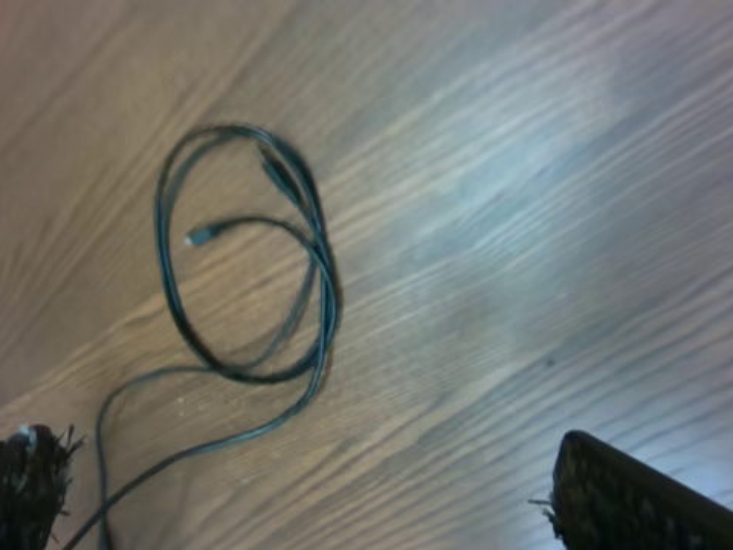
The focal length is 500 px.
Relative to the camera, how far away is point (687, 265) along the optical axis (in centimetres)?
27.4

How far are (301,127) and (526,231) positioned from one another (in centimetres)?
16.1

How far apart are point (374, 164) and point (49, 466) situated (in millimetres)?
269

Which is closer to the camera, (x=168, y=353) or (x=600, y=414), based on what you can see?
(x=600, y=414)

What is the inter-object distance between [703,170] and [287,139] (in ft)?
0.79

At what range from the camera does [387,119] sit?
1.045ft

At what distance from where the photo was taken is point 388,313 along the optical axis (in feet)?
1.07

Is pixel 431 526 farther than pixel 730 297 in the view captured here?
Yes

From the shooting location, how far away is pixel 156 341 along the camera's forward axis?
0.39m

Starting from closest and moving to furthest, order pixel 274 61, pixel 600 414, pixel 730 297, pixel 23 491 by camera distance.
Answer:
pixel 23 491 < pixel 730 297 < pixel 600 414 < pixel 274 61

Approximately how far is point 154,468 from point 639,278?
37.7 centimetres

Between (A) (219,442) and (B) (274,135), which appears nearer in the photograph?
(B) (274,135)

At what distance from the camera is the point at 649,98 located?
27.5 centimetres

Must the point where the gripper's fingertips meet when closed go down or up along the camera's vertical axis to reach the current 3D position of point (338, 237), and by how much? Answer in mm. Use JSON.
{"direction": "up", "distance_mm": 60}

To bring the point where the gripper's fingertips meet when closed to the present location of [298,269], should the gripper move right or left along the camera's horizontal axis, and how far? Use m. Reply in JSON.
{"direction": "left", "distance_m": 0.038}

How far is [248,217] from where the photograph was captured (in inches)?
13.92

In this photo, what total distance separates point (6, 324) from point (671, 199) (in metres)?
0.54

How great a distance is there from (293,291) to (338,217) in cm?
6.1

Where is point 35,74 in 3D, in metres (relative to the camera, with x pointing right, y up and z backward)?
(-0.297, 0.181, -0.414)

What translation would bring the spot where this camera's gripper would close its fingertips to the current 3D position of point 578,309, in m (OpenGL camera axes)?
(0.128, 0.015, -0.197)

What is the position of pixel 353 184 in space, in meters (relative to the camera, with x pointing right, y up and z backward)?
(-0.009, 0.060, -0.328)

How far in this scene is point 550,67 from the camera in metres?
0.29

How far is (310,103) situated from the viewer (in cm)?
33.4

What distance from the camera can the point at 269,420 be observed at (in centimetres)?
35.9

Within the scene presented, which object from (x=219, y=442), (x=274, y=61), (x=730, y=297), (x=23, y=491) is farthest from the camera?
(x=219, y=442)

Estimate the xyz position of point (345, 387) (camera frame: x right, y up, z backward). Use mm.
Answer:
(-15, -76, -338)

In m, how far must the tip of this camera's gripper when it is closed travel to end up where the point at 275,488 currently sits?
0.30
